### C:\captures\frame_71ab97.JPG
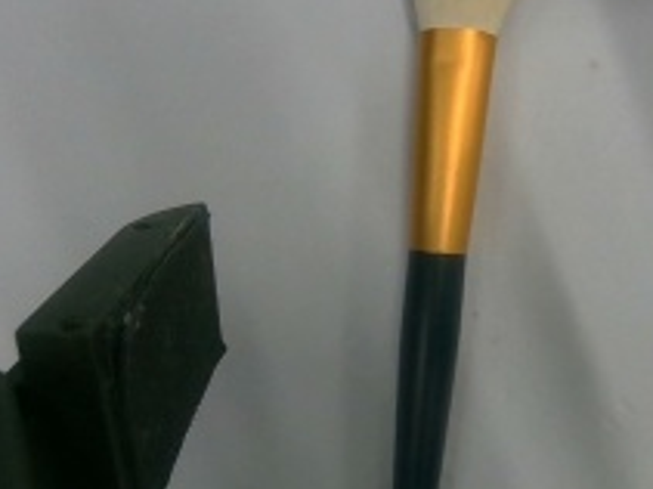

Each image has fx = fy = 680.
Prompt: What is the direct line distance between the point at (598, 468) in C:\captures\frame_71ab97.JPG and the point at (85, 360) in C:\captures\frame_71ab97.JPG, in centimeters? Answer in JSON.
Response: {"value_cm": 12.7}

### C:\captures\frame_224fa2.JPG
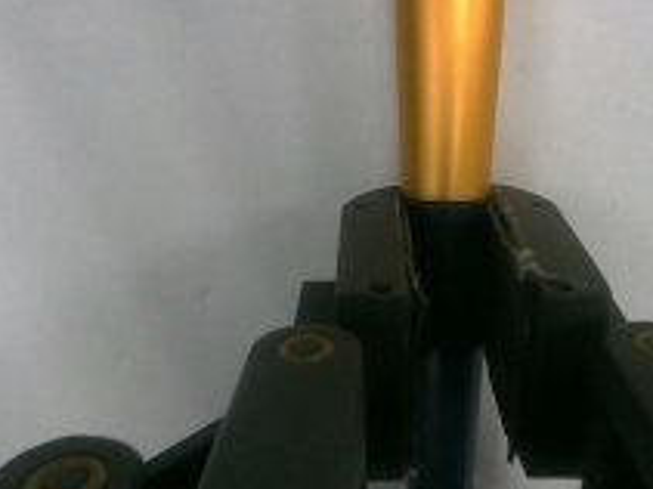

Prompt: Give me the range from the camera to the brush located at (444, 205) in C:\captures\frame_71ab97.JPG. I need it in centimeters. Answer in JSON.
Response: {"value_cm": 14.0}

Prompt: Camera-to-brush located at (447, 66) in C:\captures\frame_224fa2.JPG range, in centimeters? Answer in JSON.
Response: {"value_cm": 8.3}

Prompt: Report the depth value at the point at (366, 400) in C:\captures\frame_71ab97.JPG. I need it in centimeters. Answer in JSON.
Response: {"value_cm": 15.5}

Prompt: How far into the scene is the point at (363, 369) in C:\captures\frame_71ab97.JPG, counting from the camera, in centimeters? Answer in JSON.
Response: {"value_cm": 15.5}

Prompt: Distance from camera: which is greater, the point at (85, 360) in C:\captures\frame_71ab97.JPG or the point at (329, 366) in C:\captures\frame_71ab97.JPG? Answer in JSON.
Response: {"value": "point at (329, 366) in C:\\captures\\frame_71ab97.JPG"}

